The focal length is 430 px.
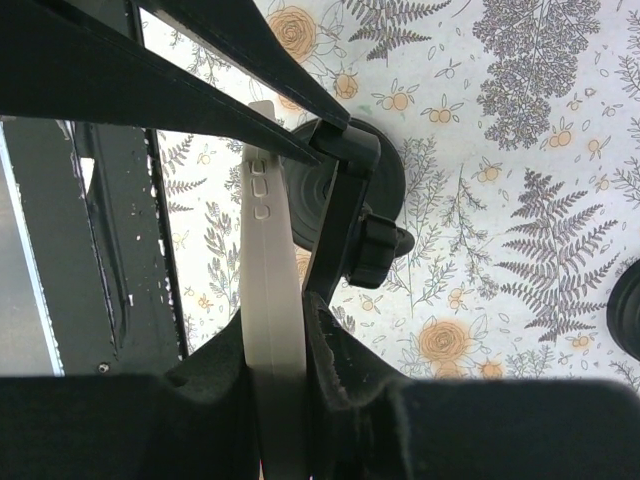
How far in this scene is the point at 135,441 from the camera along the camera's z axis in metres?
0.030

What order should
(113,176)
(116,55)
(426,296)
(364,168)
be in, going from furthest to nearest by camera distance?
(426,296)
(113,176)
(364,168)
(116,55)

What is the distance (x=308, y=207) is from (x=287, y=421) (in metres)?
0.267

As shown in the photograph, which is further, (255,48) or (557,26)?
(557,26)

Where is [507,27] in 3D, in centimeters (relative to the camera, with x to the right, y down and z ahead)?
(13.8, -15.7, 32.9)

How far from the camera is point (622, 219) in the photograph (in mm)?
369

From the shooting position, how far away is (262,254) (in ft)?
0.319

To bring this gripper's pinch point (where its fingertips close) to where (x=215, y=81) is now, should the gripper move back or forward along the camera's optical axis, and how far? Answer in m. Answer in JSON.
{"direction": "forward", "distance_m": 0.186}

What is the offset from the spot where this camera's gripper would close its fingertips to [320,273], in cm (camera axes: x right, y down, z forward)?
(1.1, -0.8, 0.2)

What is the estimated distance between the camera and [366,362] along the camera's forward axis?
83mm

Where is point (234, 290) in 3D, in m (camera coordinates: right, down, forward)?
(-0.077, 0.045, 0.382)

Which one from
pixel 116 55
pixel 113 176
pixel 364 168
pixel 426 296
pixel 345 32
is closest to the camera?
pixel 116 55

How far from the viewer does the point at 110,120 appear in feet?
0.273

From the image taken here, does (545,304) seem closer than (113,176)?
No

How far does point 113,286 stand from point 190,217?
0.321ft

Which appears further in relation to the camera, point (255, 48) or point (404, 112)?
point (404, 112)

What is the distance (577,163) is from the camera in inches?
14.03

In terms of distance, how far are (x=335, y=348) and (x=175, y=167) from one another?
0.301 meters

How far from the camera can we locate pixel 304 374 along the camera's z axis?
0.292 ft

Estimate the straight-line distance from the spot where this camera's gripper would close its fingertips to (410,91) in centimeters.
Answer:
24.7

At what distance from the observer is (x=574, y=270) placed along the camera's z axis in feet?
1.248

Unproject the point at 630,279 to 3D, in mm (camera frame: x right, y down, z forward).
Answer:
(258, 33, 374)

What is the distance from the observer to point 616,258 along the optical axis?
378 mm

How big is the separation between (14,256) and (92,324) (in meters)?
0.091

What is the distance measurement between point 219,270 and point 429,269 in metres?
0.182

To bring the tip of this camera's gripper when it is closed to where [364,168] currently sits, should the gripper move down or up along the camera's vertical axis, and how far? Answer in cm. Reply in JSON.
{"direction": "up", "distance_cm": 4.3}

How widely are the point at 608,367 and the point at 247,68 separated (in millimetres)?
443
